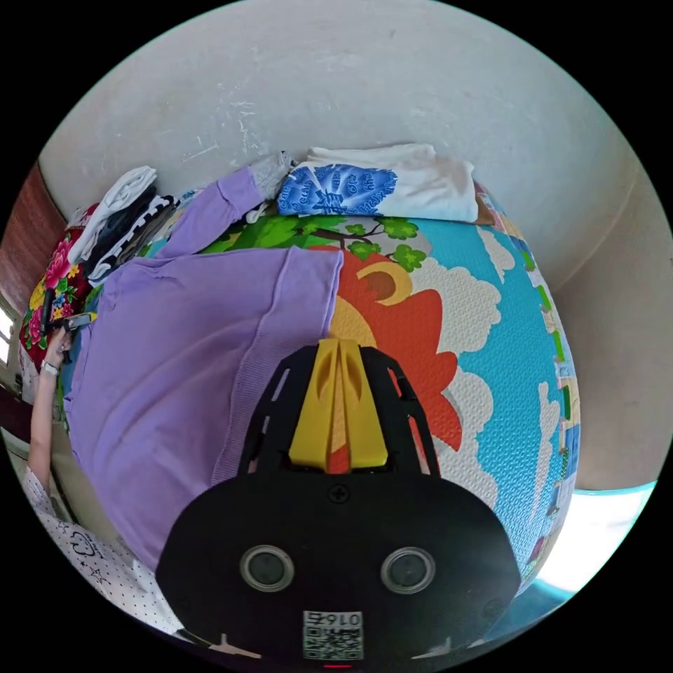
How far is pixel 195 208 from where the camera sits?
301 mm

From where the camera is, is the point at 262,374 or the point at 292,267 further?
the point at 292,267

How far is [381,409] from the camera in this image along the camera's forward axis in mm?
75

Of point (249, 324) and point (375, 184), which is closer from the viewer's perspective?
point (249, 324)

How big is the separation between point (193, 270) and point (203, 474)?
33.8 centimetres

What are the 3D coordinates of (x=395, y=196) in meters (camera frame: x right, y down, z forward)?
(0.099, -0.251, 0.283)

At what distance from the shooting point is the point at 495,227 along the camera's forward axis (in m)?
0.291

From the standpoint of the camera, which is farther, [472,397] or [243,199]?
[243,199]

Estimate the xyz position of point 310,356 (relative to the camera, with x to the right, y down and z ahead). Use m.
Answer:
(-0.014, 0.008, 0.101)

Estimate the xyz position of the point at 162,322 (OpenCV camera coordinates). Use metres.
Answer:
(-0.305, -0.031, 0.262)

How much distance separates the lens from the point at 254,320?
225 millimetres

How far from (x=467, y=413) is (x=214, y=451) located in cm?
27.0

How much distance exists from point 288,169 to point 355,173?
205 mm

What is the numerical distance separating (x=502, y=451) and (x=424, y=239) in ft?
1.068

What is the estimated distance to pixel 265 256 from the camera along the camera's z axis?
0.272m

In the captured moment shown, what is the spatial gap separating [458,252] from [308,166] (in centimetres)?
36.6

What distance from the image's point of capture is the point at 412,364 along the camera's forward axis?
0.206m

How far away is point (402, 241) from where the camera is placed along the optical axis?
29.2 centimetres

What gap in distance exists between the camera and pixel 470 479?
146 millimetres

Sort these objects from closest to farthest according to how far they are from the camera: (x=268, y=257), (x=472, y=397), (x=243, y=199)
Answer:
1. (x=472, y=397)
2. (x=268, y=257)
3. (x=243, y=199)

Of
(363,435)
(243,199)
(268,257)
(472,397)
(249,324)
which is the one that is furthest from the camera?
(243,199)

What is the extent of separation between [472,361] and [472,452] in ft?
0.332

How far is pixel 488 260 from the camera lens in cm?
25.7
